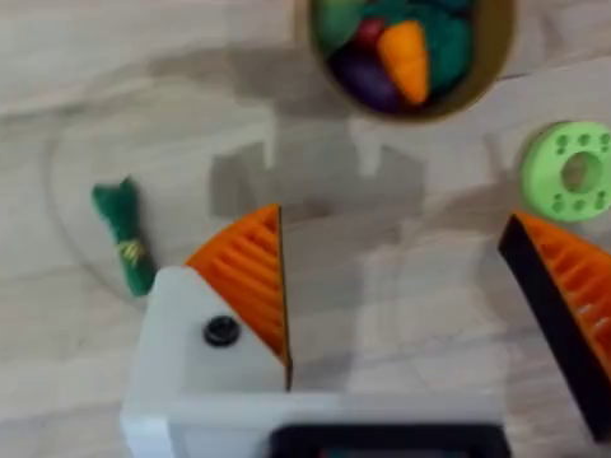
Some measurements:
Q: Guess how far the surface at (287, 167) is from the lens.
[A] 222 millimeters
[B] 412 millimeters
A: [B] 412 millimeters
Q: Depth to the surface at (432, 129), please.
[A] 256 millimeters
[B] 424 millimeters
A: [B] 424 millimeters
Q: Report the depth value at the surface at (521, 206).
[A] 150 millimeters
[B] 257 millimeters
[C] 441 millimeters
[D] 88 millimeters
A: [C] 441 millimeters
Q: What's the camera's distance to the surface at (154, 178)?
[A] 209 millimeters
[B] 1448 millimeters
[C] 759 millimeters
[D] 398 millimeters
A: [D] 398 millimeters
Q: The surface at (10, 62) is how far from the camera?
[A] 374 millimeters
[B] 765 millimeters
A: [A] 374 millimeters
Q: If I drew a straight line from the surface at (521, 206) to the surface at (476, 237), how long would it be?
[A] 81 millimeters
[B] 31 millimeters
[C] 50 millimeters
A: [C] 50 millimeters
